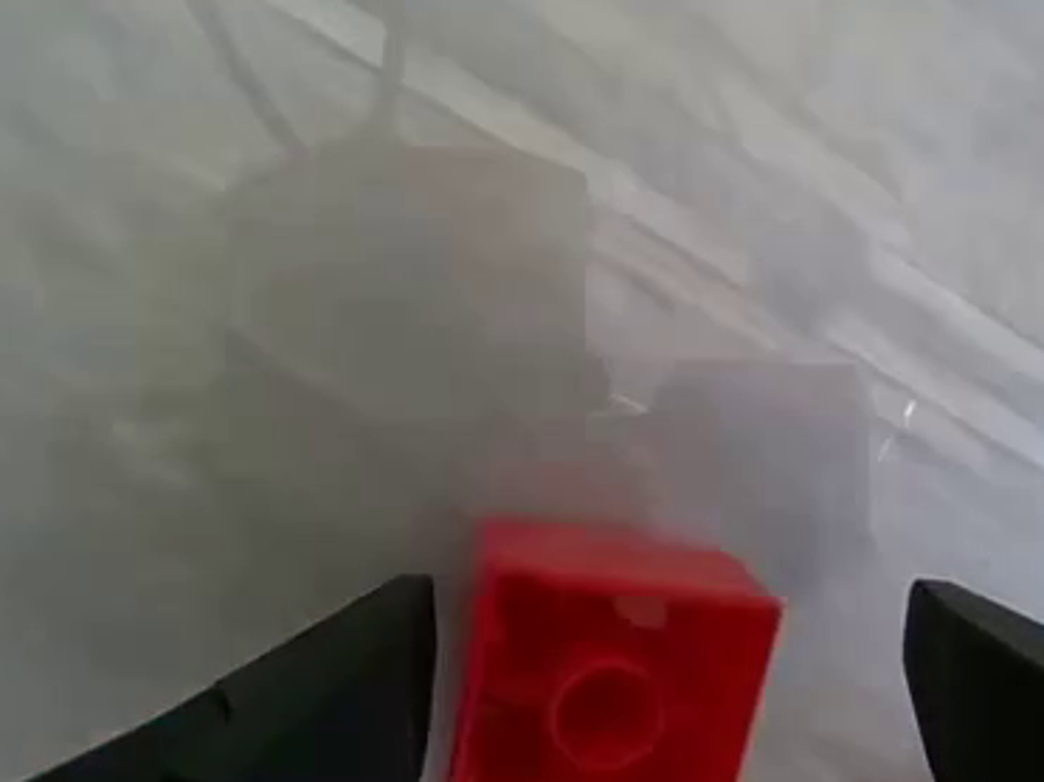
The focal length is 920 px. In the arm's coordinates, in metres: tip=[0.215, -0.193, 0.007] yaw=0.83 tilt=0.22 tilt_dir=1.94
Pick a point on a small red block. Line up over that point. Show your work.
Small red block: at (626, 623)
Going straight down, the gripper lands at: (671, 624)
Gap right in the picture ~ -0.008 m
Gap up in the picture ~ 0.004 m
Picture right, in the arm's axes = (cos(yaw), sin(yaw)) = (cos(0.83), sin(0.83)) = (0.675, 0.738)
Picture up, in the arm's axes = (-sin(yaw), cos(yaw)) = (-0.738, 0.675)
Move = gap right * picture right + gap up * picture up = -0.008 * (0.675, 0.738) + 0.004 * (-0.738, 0.675) = (-0.008, -0.003) m
Target = tip + move = (0.215, -0.193) + (-0.008, -0.003) = (0.207, -0.196) m
Distance to move = sqrt((-0.008)**2 + (-0.003)**2) = 0.009 m
Already lined up (within 0.02 m)? 0.009 < 0.02, so yes
